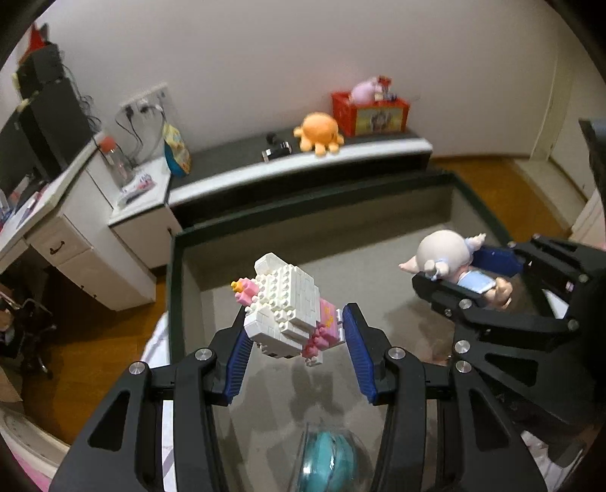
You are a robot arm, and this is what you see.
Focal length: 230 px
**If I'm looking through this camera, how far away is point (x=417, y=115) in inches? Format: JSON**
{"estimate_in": 44.4}

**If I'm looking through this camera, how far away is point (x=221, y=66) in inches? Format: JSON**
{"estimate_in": 28.4}

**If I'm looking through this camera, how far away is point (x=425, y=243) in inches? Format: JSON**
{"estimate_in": 5.3}

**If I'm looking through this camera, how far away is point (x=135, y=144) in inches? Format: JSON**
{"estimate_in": 33.1}

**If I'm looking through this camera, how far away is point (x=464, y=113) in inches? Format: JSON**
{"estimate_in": 44.7}

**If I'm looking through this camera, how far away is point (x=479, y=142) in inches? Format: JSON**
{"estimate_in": 53.6}

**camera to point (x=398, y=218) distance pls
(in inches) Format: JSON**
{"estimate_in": 8.5}

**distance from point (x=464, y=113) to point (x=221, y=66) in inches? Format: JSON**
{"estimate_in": 62.6}

